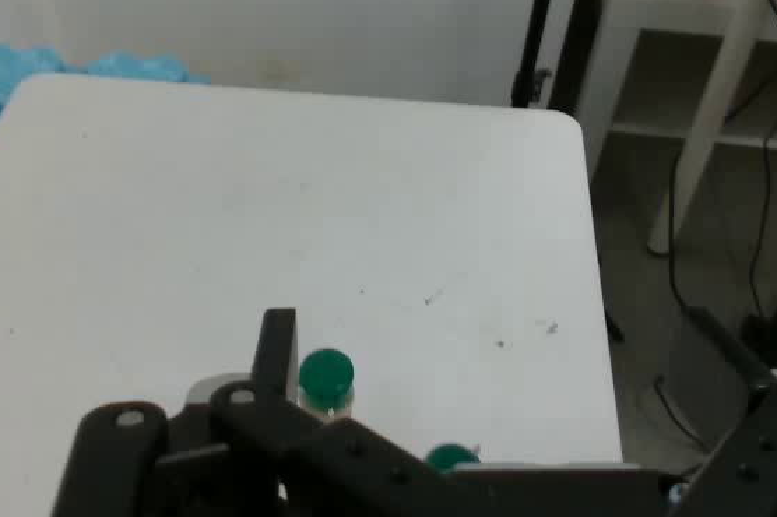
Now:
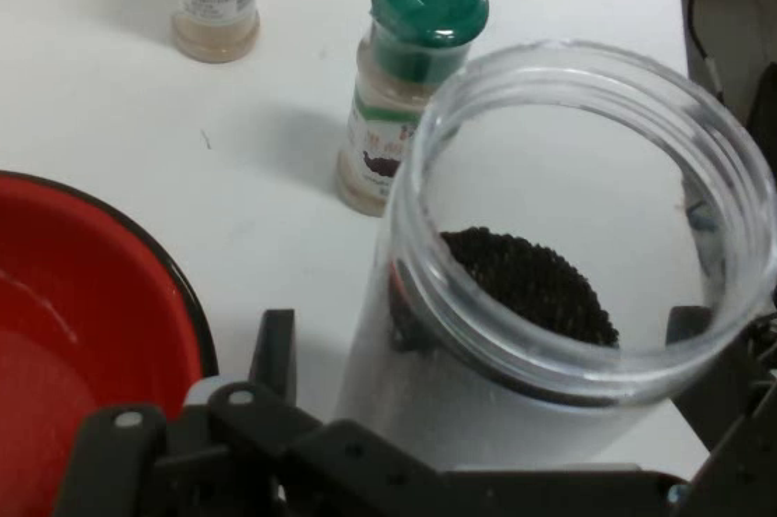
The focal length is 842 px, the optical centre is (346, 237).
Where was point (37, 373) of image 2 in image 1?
out of view
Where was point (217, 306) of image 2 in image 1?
out of view
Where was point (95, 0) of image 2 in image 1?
hidden
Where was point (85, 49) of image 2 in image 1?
hidden
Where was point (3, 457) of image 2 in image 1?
out of view
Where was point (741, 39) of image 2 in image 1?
[722, 293]
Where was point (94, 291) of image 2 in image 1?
out of view
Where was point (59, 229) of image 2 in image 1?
out of view
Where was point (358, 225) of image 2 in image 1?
out of view
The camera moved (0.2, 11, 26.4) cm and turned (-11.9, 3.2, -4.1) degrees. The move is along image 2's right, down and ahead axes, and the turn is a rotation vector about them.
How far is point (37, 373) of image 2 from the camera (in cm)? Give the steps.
In image 1: out of view, so can't triangulate
Depth by eye ≈ 28.6 cm
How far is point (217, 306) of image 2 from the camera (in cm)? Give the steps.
In image 1: out of view, so can't triangulate
Depth by eye ≈ 31.5 cm
